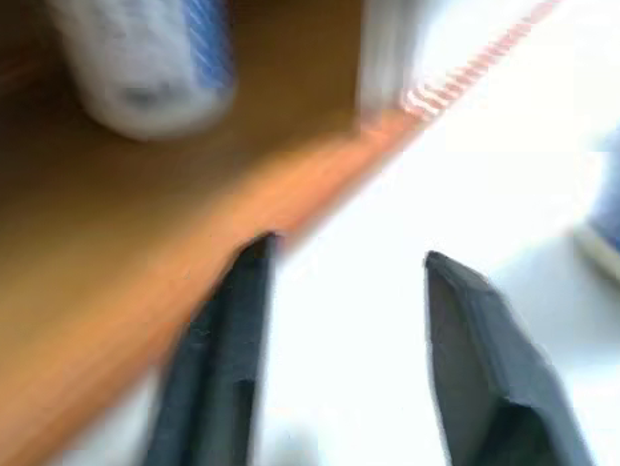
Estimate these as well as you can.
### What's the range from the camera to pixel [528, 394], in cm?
7.2

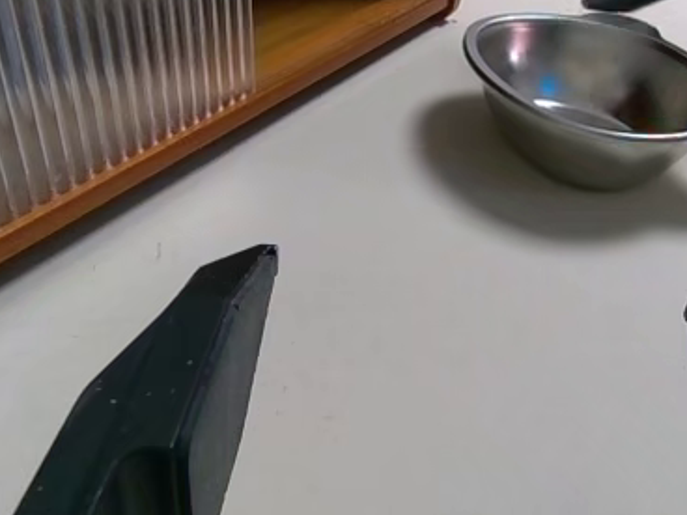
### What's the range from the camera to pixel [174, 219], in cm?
30.7

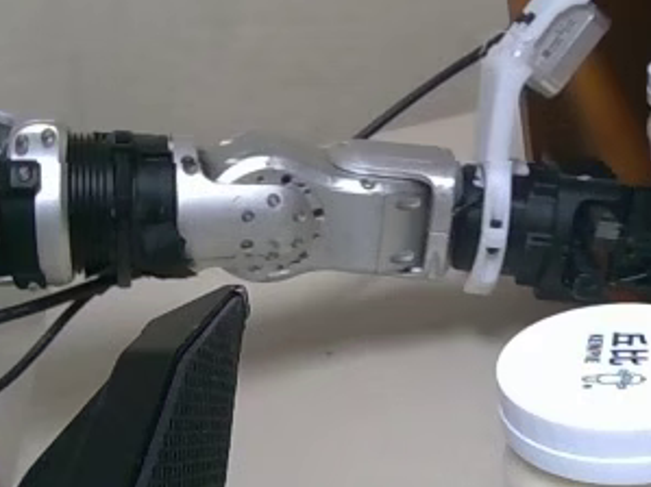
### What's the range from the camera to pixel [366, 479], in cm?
30.4

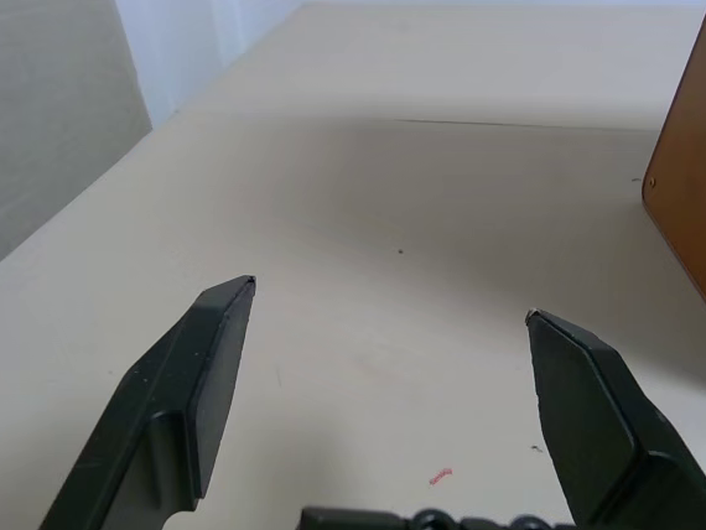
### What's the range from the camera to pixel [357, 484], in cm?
15.3

